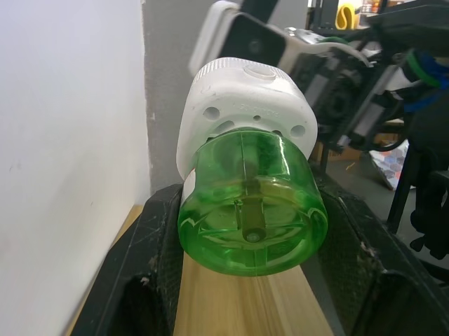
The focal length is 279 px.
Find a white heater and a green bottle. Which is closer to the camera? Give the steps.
White heater: at (246, 106), depth ≈ 9.0 cm
Green bottle: at (249, 203), depth ≈ 6.9 cm
Compare the depths: 6.9 < 9.0
Answer: green bottle
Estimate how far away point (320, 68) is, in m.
0.151
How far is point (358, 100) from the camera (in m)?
0.160
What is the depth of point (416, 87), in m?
0.208
